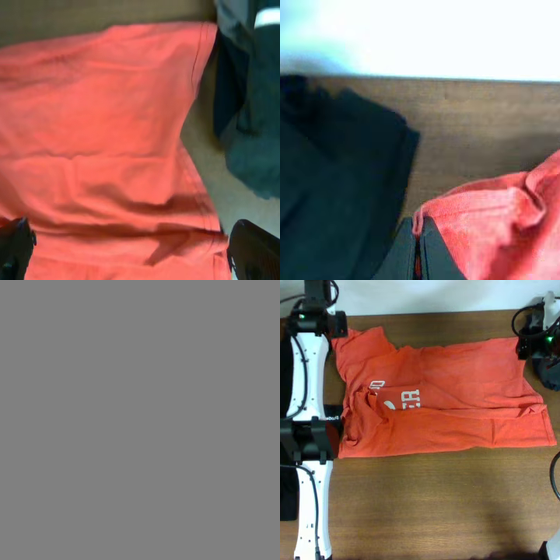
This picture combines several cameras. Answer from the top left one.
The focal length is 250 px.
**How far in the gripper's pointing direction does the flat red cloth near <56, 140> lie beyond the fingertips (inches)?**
7.9 in

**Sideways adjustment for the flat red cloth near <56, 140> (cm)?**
left by 9.0 cm

